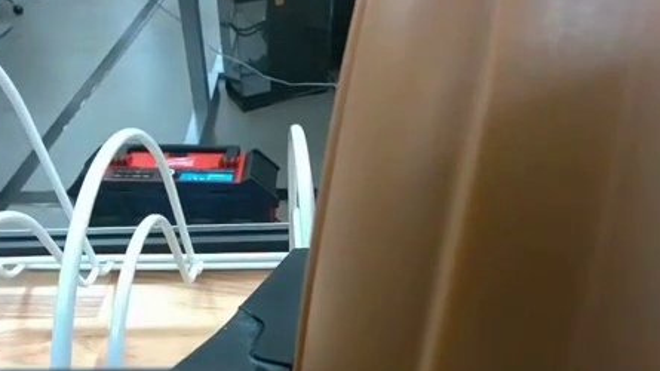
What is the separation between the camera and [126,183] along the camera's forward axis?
1151 mm

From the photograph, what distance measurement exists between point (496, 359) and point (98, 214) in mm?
1302

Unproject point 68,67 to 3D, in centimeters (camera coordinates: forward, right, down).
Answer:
(254.3, -145.0, -65.5)

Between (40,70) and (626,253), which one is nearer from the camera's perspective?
(626,253)

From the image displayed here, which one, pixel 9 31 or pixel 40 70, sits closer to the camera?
pixel 40 70

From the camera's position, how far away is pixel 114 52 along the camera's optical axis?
271.9 centimetres

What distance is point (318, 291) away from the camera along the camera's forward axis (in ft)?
0.201

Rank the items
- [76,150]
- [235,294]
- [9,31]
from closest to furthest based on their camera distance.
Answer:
[235,294]
[76,150]
[9,31]

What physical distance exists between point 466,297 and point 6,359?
13.98 inches

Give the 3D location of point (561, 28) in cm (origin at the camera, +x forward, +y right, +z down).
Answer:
(4.9, 2.3, -1.5)

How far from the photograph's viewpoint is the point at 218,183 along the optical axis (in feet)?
3.838

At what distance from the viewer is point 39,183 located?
1.756 meters

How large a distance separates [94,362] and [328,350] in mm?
306

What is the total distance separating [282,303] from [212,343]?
0.015 metres

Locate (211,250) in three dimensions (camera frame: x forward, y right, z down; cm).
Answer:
(38.4, -9.7, 5.2)

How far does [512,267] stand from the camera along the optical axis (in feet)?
0.161

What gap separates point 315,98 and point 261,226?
1986 mm

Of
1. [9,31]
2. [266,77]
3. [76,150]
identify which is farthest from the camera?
[9,31]

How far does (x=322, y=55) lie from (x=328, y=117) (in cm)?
32.1

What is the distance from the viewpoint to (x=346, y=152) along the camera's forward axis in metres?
0.061

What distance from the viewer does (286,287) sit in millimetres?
82

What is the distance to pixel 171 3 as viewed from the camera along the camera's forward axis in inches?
134.51
